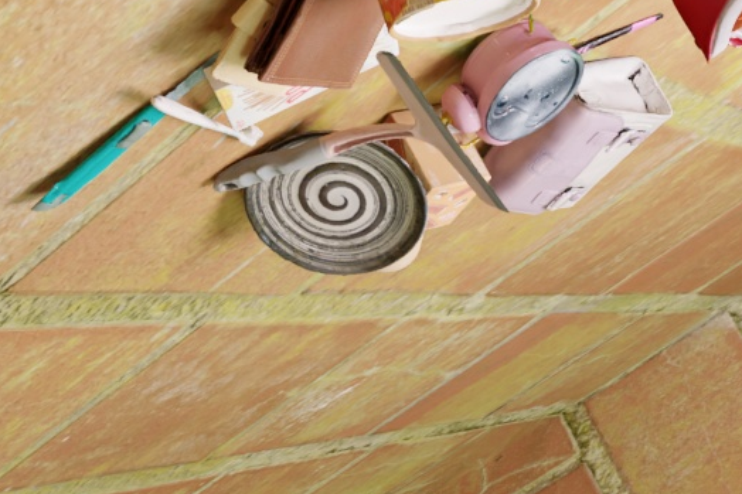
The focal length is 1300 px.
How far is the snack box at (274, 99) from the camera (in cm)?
107.5
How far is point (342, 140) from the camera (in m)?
1.163
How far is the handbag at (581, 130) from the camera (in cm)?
144.6
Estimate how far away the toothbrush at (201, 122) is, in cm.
108.6
